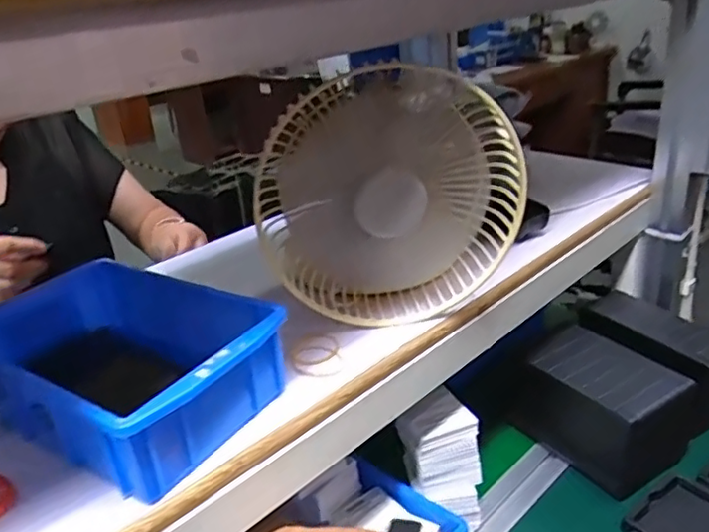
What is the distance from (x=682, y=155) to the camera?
0.677 meters

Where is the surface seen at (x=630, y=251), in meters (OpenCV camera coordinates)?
(0.337, -0.018, 0.756)

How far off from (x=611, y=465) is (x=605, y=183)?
1.128 feet

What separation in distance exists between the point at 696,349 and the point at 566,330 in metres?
0.134

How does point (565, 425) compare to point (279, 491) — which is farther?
point (565, 425)

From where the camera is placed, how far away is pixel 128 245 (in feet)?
3.488

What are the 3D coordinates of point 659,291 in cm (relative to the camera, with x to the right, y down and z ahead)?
(37.1, 3.1, 75.1)

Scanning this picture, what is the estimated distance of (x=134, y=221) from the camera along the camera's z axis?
1.054m

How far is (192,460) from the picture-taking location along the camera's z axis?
0.356m

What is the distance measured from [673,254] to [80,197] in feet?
2.858

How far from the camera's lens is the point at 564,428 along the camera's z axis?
2.148 ft

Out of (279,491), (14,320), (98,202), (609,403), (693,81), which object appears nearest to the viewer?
(14,320)

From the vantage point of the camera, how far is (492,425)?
732 mm

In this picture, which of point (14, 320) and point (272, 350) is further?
point (14, 320)

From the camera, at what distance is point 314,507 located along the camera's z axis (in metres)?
0.535

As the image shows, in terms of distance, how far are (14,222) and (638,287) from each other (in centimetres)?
86.5

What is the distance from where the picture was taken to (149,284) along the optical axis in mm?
462

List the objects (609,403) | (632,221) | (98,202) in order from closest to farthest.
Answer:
(609,403)
(632,221)
(98,202)

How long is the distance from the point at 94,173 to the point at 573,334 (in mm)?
776

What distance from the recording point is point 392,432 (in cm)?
59.8

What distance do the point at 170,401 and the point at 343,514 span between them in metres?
0.282

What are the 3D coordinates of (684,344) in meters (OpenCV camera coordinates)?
(0.354, 0.085, 0.661)

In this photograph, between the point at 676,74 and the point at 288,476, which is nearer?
the point at 288,476
